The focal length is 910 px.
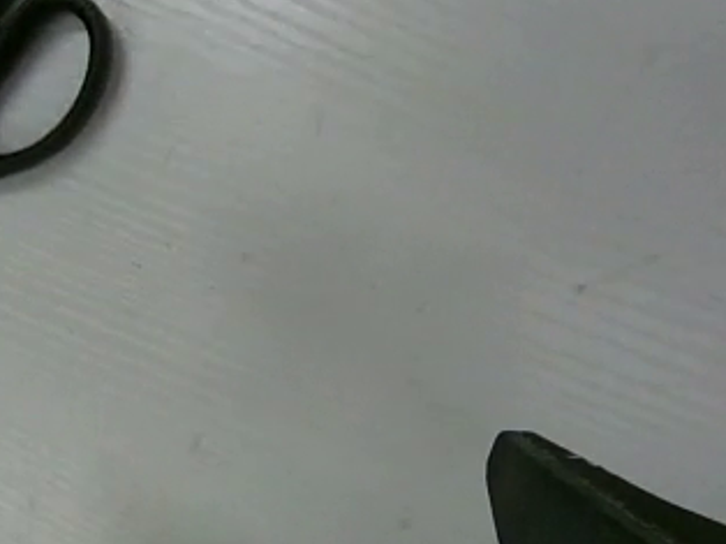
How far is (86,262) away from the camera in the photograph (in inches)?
8.59

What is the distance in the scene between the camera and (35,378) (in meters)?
0.22

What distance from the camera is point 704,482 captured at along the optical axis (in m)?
0.22

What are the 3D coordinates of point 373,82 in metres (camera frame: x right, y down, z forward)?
(0.002, -0.044, 0.216)

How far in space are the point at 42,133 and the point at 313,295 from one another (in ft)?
0.25

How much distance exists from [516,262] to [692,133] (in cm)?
4.7

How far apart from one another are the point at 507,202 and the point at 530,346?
33 mm

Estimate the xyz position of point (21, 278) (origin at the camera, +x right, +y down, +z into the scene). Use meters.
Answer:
(-0.085, 0.002, 0.219)

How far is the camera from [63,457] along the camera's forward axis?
22.0 cm

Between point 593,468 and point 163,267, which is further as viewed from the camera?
point 163,267

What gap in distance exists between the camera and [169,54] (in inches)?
8.52

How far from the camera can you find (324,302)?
0.22 metres

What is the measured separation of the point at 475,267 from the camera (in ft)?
0.71

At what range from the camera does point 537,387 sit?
218mm

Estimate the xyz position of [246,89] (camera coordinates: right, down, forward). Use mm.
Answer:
(-28, -43, 217)

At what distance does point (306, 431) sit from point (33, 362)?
0.231ft

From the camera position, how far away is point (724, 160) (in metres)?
0.22

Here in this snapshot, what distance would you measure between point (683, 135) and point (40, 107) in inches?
5.85

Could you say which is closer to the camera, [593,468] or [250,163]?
[593,468]

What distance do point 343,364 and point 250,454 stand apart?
0.03 metres
